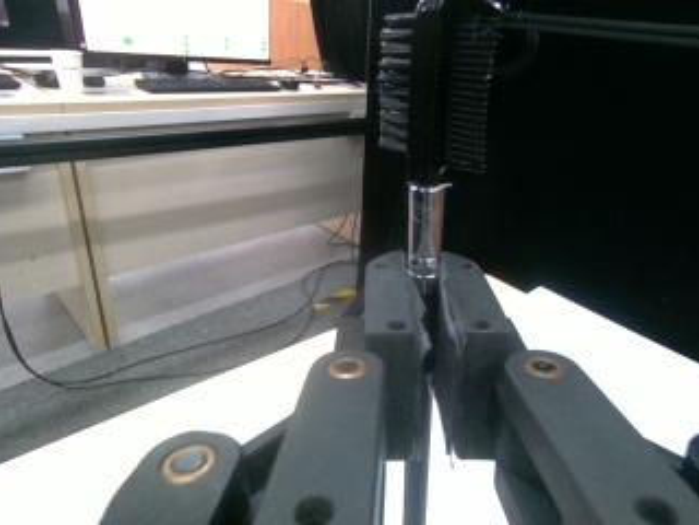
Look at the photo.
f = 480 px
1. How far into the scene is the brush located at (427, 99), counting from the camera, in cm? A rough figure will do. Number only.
8
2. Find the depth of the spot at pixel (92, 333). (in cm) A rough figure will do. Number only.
141
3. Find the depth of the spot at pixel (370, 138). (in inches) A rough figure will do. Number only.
52
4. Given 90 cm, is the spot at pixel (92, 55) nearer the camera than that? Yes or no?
No
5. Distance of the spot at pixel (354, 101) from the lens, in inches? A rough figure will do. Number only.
66
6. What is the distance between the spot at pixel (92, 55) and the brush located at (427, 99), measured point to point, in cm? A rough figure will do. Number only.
158
